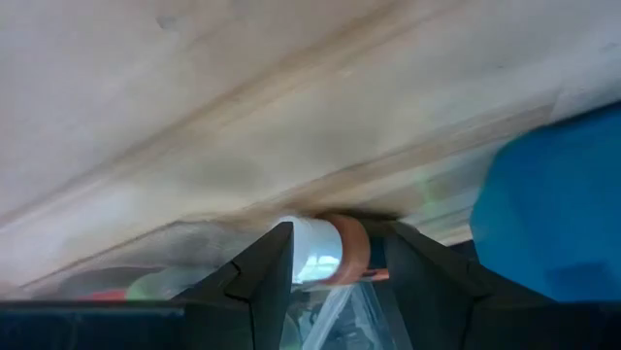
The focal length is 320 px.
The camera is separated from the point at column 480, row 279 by 6.6 cm.
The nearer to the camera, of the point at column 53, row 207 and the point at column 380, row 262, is the point at column 53, row 207.
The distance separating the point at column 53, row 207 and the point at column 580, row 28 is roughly 14.2 cm.
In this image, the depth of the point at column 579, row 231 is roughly 10.2 cm.
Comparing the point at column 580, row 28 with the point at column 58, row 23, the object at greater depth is the point at column 580, row 28.
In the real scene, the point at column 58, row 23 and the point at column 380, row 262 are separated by 13.7 cm, point to point.
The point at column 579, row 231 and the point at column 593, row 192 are 1.4 cm apart.
